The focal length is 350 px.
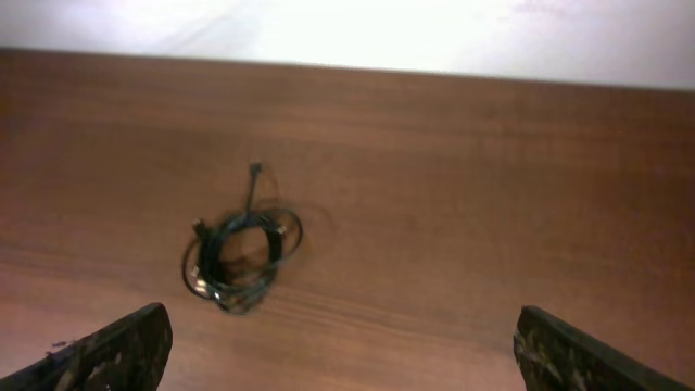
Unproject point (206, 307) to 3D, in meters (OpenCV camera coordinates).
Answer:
(-0.194, 0.159, 0.495)

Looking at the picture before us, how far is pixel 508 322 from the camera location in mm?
448

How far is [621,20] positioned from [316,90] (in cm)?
44.0

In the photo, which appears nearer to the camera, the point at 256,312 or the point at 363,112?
the point at 256,312

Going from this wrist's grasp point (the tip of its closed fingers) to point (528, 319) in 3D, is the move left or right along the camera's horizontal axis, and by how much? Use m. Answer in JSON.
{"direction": "right", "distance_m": 0.047}

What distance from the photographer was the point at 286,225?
1.731ft

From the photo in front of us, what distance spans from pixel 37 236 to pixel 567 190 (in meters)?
0.824

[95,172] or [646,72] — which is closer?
[646,72]

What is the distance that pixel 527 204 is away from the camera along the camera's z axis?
19.75 inches

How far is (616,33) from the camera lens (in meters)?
0.472

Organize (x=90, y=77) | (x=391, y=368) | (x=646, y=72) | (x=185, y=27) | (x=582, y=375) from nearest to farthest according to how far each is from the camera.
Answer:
(x=582, y=375)
(x=391, y=368)
(x=646, y=72)
(x=185, y=27)
(x=90, y=77)

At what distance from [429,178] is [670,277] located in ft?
1.078

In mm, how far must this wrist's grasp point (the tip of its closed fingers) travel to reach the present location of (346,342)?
398

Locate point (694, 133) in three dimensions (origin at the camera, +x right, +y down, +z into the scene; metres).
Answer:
(0.515, -0.091, 0.515)

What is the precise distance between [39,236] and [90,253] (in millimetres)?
103

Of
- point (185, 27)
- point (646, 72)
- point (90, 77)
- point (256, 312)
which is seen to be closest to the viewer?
point (256, 312)

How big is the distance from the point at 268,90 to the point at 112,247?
359 millimetres

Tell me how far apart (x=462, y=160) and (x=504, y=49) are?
178mm

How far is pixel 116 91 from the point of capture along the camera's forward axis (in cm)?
66.2

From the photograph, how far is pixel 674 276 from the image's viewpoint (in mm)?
447

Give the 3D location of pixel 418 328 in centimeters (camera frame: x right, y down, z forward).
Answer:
(9.6, 17.3, 45.7)

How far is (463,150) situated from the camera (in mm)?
543

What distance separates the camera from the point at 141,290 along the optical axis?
0.514 metres

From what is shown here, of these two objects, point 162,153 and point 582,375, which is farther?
point 162,153

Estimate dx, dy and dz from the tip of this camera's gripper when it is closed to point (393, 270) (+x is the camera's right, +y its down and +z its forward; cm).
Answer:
(6.8, 7.0, 39.2)

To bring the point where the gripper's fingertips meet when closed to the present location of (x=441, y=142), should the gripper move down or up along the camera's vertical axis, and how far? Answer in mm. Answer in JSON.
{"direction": "up", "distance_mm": 116}

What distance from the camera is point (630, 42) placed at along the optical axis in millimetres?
483
